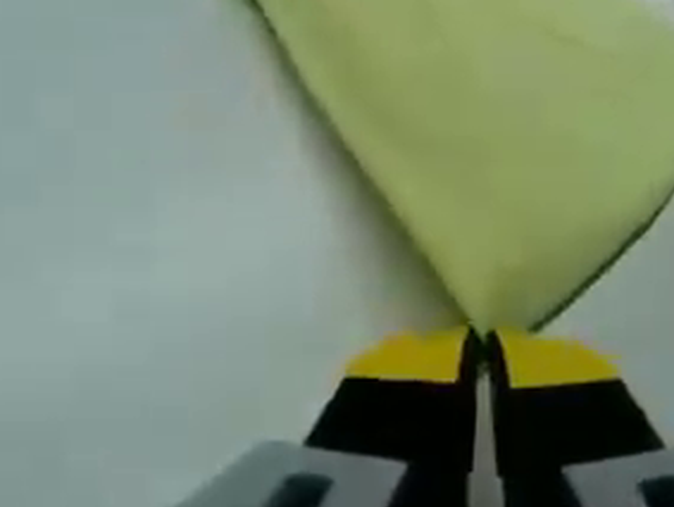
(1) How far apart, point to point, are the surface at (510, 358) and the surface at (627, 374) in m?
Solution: 0.078
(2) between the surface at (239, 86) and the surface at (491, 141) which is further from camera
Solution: surface at (491, 141)
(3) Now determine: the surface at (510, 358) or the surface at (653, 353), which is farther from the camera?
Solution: surface at (653, 353)
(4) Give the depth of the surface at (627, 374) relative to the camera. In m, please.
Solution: 0.150
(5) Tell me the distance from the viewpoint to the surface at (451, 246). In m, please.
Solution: 0.146
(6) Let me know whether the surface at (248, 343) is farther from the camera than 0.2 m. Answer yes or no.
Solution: no
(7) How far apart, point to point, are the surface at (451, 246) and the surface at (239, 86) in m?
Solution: 0.081
